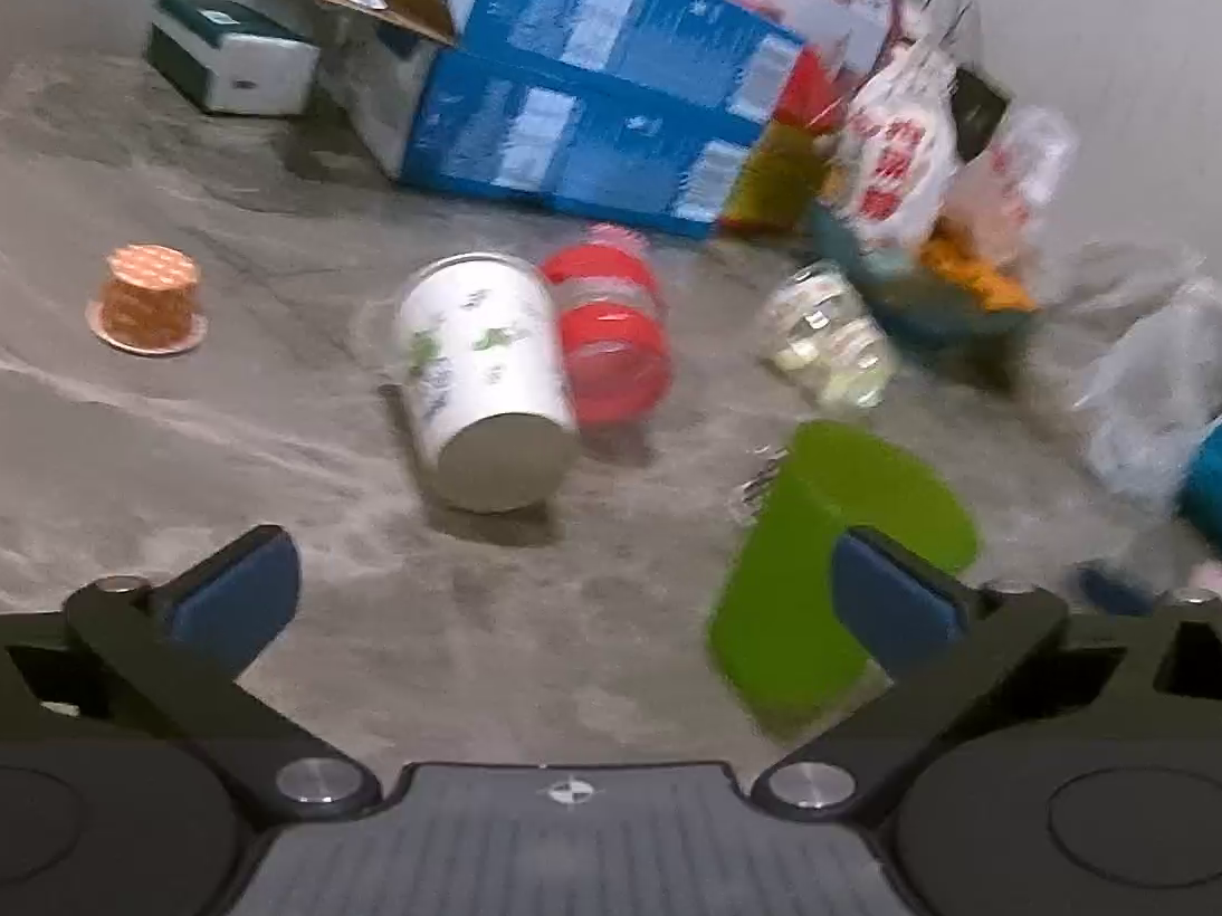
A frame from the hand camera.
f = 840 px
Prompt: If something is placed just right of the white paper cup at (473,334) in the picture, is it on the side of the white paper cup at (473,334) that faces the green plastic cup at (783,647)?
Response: yes

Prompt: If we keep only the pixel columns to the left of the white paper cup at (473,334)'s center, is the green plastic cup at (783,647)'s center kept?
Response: no

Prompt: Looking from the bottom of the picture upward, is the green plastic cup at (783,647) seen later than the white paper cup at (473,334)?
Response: no

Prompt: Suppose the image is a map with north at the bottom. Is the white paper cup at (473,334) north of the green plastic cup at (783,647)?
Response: no

